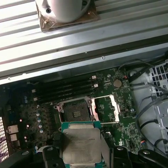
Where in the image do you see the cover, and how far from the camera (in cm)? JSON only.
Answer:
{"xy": [115, 106], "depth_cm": 30.0}

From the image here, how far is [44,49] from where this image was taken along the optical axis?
365 millimetres

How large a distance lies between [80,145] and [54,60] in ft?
0.387

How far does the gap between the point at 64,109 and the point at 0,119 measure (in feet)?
0.472

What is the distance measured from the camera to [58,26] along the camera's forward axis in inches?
14.61

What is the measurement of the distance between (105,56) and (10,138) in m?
0.272

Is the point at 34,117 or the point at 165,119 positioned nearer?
the point at 165,119

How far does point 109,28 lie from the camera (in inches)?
14.82

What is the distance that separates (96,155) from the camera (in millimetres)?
155

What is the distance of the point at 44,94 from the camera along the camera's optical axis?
0.336m

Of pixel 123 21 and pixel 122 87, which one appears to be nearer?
pixel 122 87

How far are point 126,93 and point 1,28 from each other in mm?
372

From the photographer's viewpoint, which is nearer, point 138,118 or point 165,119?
point 165,119

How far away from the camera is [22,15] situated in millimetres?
369

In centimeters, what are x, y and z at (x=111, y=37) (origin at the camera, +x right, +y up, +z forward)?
(7.3, 12.4, 37.5)

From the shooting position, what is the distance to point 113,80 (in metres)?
0.351

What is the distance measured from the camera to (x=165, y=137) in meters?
0.359

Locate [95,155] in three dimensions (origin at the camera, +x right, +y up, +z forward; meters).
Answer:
(0.012, -0.080, 0.155)
